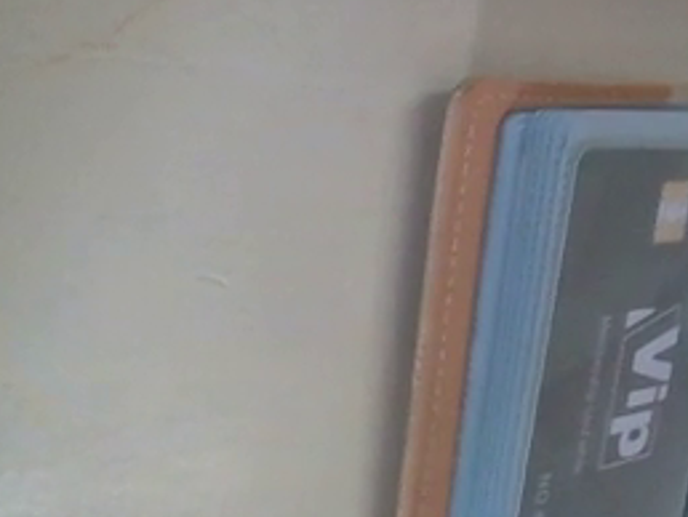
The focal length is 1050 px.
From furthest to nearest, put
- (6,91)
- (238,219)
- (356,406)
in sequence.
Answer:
(356,406)
(238,219)
(6,91)

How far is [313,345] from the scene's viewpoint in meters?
0.16

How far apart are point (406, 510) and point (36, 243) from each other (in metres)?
0.08

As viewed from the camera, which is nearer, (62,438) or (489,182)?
(62,438)

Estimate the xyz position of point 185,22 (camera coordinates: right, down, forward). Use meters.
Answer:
(-0.020, -0.029, 0.131)

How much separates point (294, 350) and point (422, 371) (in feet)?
0.07

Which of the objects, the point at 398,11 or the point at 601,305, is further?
the point at 601,305

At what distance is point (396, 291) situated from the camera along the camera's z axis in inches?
6.45

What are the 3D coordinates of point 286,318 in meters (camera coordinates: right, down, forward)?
(-0.008, 0.009, 0.153)

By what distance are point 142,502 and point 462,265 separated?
0.193 ft

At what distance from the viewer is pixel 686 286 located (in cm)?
18.6

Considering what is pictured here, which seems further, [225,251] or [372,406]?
[372,406]

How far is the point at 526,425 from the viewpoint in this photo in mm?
175

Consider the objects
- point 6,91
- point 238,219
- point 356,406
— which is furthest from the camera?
point 356,406

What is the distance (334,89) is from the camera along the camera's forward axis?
0.15m

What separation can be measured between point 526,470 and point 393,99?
68mm

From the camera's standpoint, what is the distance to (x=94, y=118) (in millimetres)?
127

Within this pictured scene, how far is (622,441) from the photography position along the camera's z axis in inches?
7.52

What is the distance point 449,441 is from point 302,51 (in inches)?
2.66

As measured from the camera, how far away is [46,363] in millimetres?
132

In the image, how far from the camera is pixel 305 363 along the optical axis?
0.515ft

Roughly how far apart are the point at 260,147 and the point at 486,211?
0.125ft

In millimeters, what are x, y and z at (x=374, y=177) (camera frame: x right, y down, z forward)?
(5, -12, 155)
